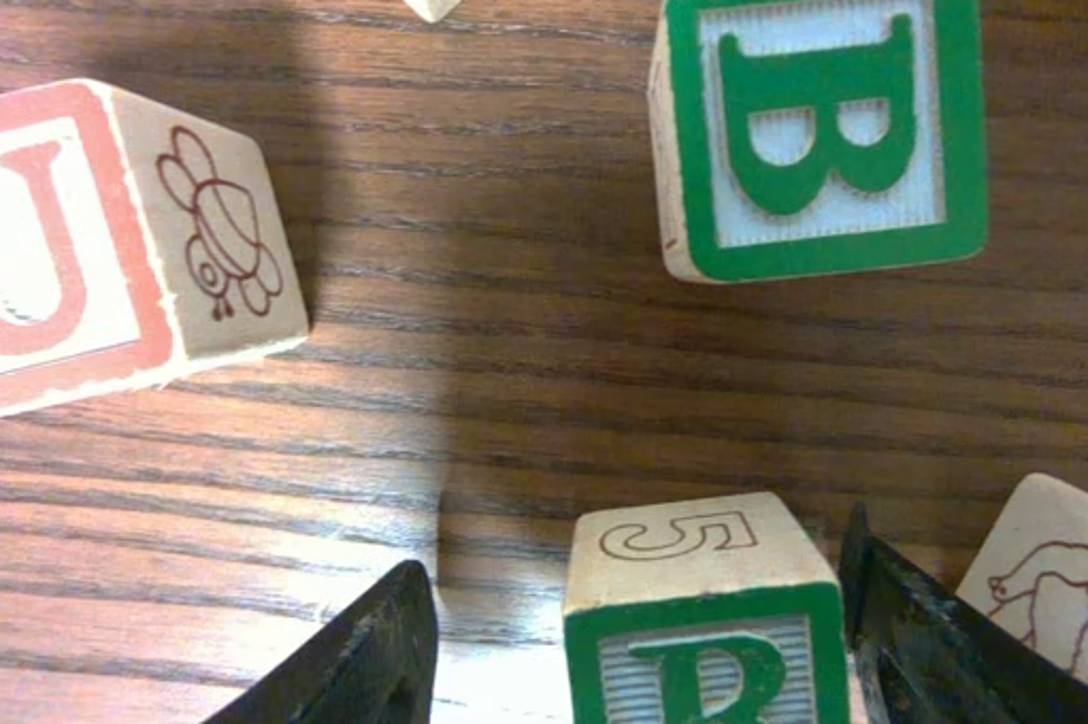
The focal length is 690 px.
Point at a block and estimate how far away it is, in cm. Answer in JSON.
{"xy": [124, 288], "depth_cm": 6.8}
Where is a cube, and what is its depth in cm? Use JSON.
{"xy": [814, 94], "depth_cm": 6.7}
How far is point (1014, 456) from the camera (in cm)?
10.2
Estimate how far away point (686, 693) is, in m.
0.073
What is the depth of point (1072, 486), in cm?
9.4
